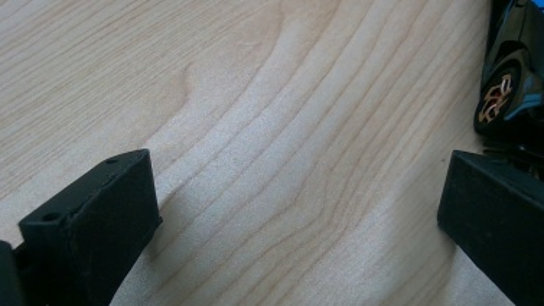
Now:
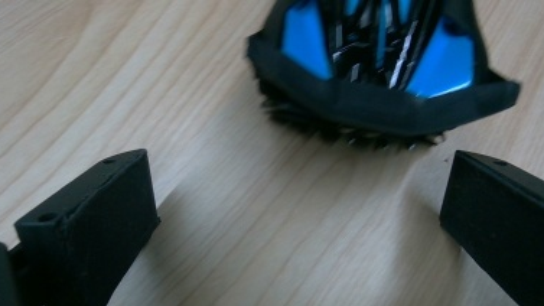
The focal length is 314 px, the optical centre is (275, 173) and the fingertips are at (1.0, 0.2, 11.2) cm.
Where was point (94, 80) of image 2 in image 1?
[295, 91]
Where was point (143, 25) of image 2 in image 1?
[338, 40]
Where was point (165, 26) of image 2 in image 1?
[360, 44]
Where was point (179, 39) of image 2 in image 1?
[376, 60]
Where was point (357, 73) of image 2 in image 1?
out of view
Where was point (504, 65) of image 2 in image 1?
out of view
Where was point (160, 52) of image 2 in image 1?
[358, 71]
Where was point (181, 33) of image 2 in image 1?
[377, 54]
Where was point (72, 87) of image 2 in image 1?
[274, 95]
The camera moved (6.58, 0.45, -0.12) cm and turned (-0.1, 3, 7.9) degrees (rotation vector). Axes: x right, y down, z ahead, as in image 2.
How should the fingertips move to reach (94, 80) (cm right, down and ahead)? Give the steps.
In image 1: (295, 91)
Lens distortion: small
Without the rotation = (295, 91) rotated by (0.1, -3, -7.9) degrees = (267, 90)
Parallax in x = 267 − 94 = 173 px
Pixels from centre = 267 − 275 = -8 px
Depth = (focal length × move right − pixels from centre × move ahead) ÷ parallax = (314 × 6.58 − (-8) × (-0.12)) ÷ 173 = (2066.12 − 0.96) ÷ 173 = 2065.16 ÷ 173 = 11.9 cm
Right of the camera = (x − centre x) × depth ÷ focal length = (94 − 275) × 11.9 ÷ 314 = -6.9 cm
Down from the camera = (y − centre y) × depth ÷ focal length = (80 − 173) × 11.9 ÷ 314 = -3.5 cm
From the fingertips = (right, down, depth) − fingertips = (-6.9, -3.5, 11.9) − (1.0, 0.2, 11.2) = (-7.9, -3.7, 0.7) cm
Between the fingers? no
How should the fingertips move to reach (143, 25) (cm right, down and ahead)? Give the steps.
In image 1: (338, 40)
Lens distortion: small
Without the rotation = (338, 40) rotated by (0.1, -3, -7.9) degrees = (302, 34)
Parallax in x = 302 − 143 = 159 px
Pixels from centre = 302 − 275 = 27 px
Depth = (focal length × move right − pixels from centre × move ahead) ÷ parallax = (314 × 6.58 − 27 × (-0.12)) ÷ 159 = (2066.12 − (-3.24)) ÷ 159 = 2069.36 ÷ 159 = 13.0 cm
Right of the camera = (x − centre x) × depth ÷ focal length = (143 − 275) × 13.0 ÷ 314 = -5.5 cm
Down from the camera = (y − centre y) × depth ÷ focal length = (25 − 173) × 13.0 ÷ 314 = -6.1 cm
From the fingertips = (right, down, depth) − fingertips = (-5.5, -6.1, 13.0) − (1.0, 0.2, 11.2) = (-6.5, -6.3, 1.8) cm
Between the fingers? no
